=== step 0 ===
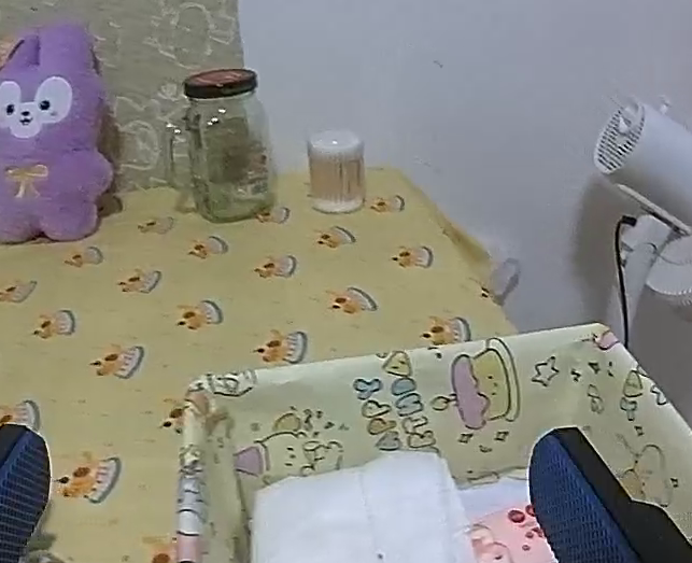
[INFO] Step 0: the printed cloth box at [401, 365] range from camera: 28.5 centimetres
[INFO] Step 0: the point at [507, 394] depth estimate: 30.0 centimetres
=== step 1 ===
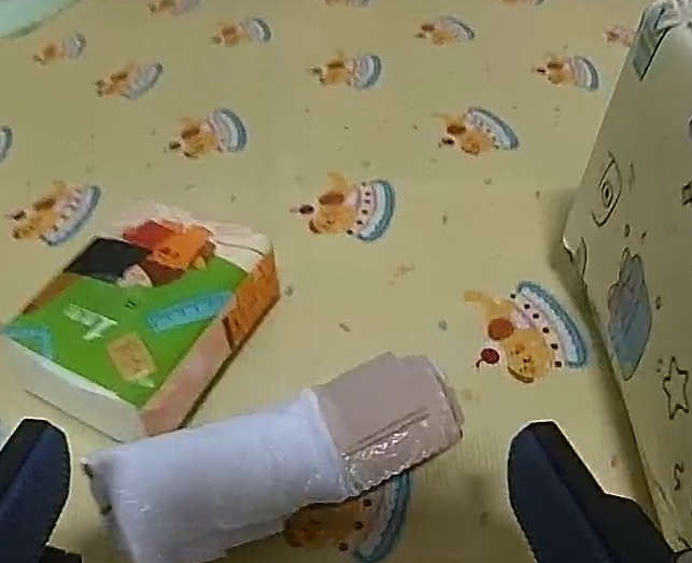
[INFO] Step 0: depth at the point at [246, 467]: 29.2 centimetres
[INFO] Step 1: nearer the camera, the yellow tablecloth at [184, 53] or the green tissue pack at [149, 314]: The green tissue pack
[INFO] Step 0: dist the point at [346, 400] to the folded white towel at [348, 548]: 6.6 centimetres
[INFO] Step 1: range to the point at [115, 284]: 18.0 centimetres
